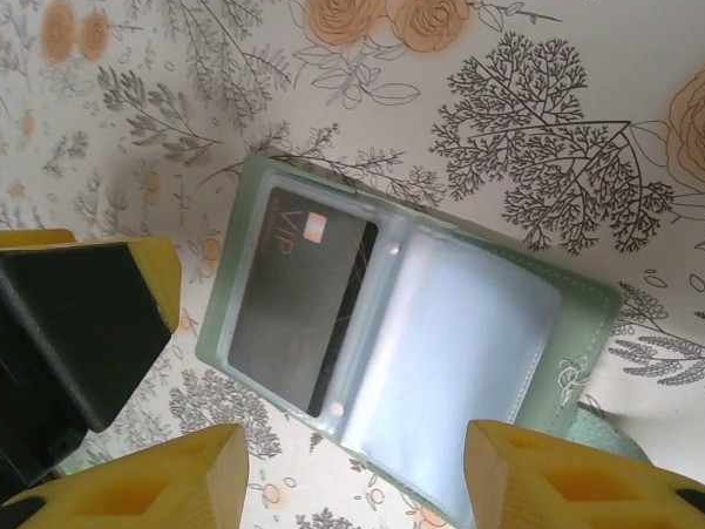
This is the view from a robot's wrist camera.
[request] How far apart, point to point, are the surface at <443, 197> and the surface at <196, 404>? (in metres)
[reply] It's about 0.167 m.
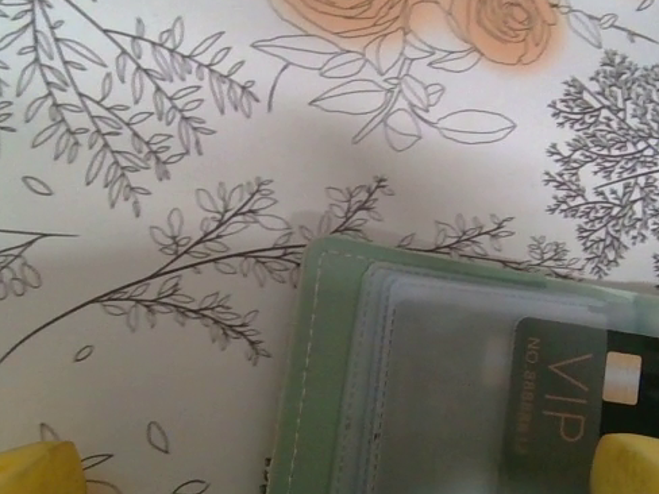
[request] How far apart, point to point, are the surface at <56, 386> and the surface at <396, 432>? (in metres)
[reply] It's about 0.067 m.
